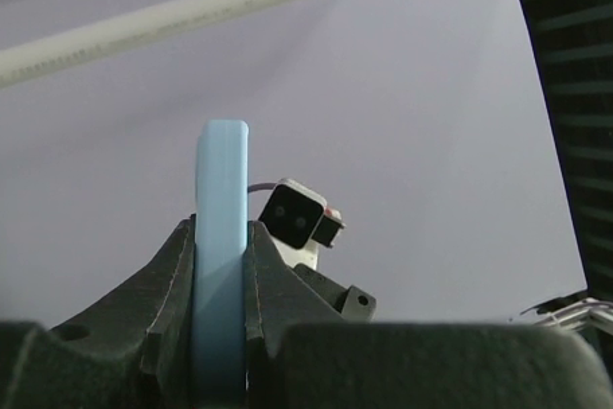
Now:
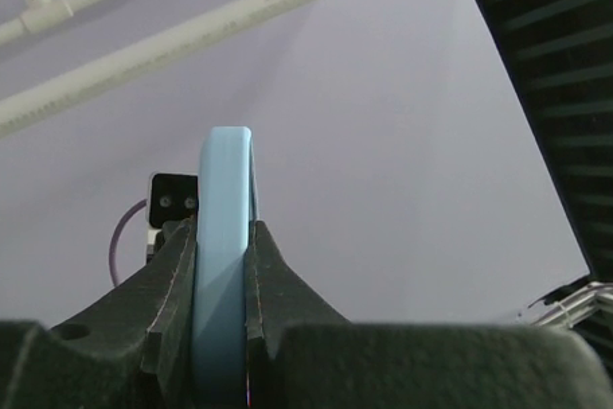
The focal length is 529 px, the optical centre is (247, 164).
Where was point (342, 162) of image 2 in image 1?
[358, 145]
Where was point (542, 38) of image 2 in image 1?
[572, 43]
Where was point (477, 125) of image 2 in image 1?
[500, 127]
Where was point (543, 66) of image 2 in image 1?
[569, 72]
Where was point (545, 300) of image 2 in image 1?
[538, 309]
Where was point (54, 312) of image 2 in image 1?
[52, 257]
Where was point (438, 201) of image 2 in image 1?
[449, 197]
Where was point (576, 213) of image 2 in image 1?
[575, 223]
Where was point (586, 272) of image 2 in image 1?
[584, 287]
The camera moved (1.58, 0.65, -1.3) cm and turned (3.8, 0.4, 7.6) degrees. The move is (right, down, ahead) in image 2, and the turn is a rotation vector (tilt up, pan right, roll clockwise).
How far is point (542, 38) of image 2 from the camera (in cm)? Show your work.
Same point in image 1: (572, 43)
Lens distortion: small
Without the rotation = (572, 43) rotated by (-3.8, -0.4, -7.6) degrees = (546, 39)
Shift in x = 546 - 542 = 4 px, too small to triangulate
Depth: about 244.7 cm
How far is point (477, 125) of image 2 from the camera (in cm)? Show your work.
Same point in image 1: (500, 127)
Lens distortion: small
Without the rotation = (500, 127) rotated by (-3.8, -0.4, -7.6) degrees = (490, 129)
Shift in x = 490 - 477 = 13 px
Pixels from centre = 490 - 247 = 243 px
Depth = (focal length * move right - pixels from centre * move ahead) / shift = (529 * 1.58 - 243 * (-1.3)) / 13 = (835.82 - (-315.9)) / 13 = 1151.72 / 13 = 88.6 cm
